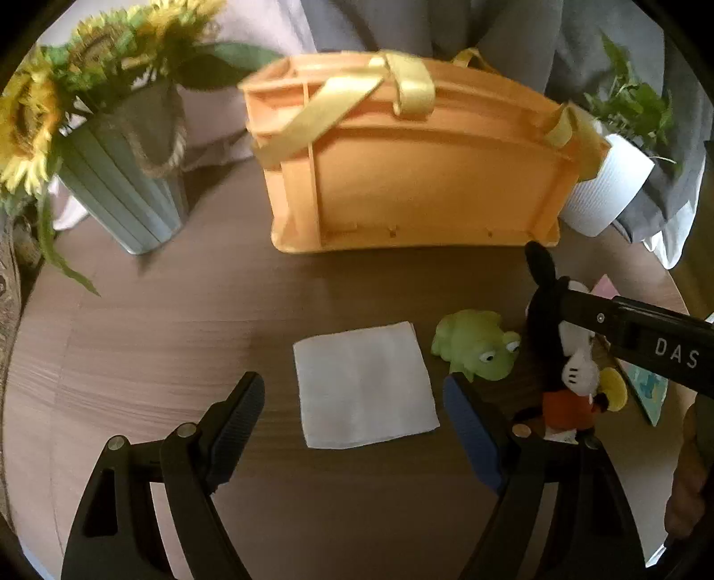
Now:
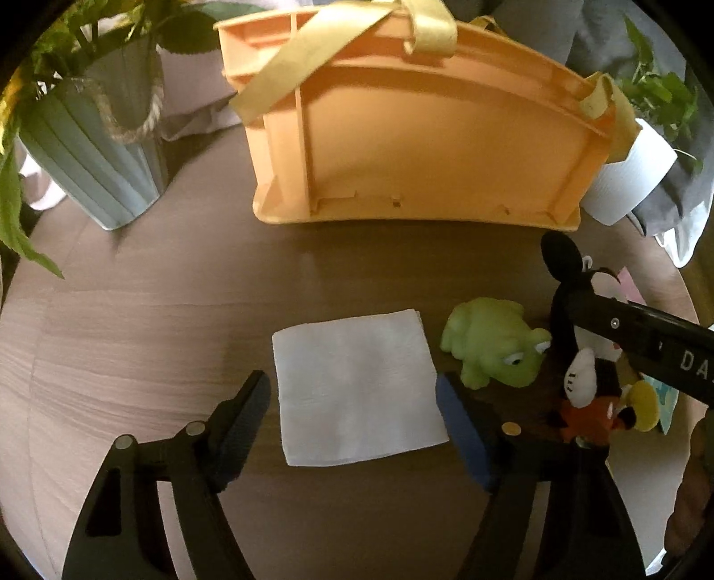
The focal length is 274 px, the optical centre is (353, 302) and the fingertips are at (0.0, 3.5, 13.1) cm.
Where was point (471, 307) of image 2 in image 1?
[455, 318]
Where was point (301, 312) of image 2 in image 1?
[316, 326]
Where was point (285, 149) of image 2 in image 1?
[299, 190]
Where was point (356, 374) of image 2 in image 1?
[363, 375]
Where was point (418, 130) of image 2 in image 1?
[408, 173]
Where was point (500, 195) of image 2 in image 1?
[483, 220]
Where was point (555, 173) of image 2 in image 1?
[532, 196]
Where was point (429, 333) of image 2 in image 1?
[421, 340]
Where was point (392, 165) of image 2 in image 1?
[388, 202]
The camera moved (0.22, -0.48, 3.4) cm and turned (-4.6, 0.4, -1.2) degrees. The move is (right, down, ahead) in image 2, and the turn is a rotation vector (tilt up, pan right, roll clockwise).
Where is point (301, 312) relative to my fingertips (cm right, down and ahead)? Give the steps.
In image 1: (316, 326)
Lens distortion: small
Corrected for the turn = (316, 326) rotated by (4.6, -0.4, 1.2) degrees = (314, 303)
Shift in x = 314 - 301 = 13 px
Pixels from centre = 314 - 353 = -39 px
Depth = (focal length * move right - pixels from centre * move ahead) / shift = (274 * 0.22 - (-39) * 3.4) / 13 = (60.28 - (-132.6)) / 13 = 192.88 / 13 = 14.8 cm
Right of the camera = (x - centre x) * depth / focal length = (301 - 353) * 14.8 / 274 = -2.8 cm
Down from the camera = (y - centre y) * depth / focal length = (312 - 302) * 14.8 / 274 = 0.5 cm
Offset = (right, down, depth) - fingertips = (-2.8, 0.5, 14.8) - (0.0, 3.5, 13.1) = (-2.8, -3.0, 1.7) cm
Between the fingers? no
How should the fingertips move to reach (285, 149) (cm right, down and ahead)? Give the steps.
In image 1: (299, 190)
Lens distortion: too large to triangulate
Estimated depth ~ 13.1 cm
Right of the camera ~ -3.8 cm
Down from the camera ~ -8.4 cm
Offset = (right, down, depth) - fingertips = (-3.8, -8.4, 13.1) - (0.0, 3.5, 13.1) = (-3.8, -11.9, 0.0) cm
Between the fingers? no
